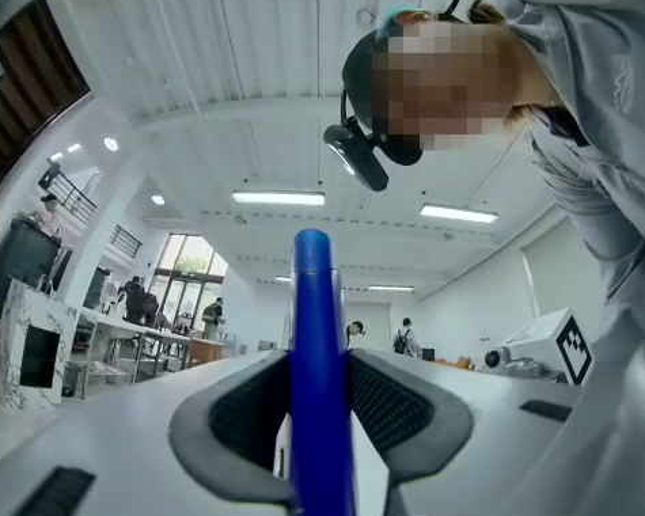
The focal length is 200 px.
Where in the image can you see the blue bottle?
(319, 382)

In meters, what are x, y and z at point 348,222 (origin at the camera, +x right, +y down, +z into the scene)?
(0.420, -0.584, 3.267)

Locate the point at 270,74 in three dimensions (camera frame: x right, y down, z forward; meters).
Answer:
(-0.437, -1.591, 1.363)

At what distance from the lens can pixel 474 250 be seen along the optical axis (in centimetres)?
372.2

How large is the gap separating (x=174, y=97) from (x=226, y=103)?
617 mm

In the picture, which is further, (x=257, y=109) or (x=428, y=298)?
(x=428, y=298)

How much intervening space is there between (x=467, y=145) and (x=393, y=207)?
50.86 inches

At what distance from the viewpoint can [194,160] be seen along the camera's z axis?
7.370 feet

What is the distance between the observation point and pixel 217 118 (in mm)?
1571

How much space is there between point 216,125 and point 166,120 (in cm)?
54.3

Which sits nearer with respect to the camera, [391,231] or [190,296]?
[391,231]

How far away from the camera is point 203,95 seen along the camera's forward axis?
149.6cm

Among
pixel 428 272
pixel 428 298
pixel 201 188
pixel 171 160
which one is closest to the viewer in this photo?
pixel 171 160

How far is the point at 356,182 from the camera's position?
248.5cm

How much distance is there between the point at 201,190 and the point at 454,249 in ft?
15.357

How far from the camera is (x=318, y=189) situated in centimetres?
265.1

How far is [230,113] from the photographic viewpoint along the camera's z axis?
1.532 metres

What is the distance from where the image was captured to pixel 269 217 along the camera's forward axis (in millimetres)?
3286
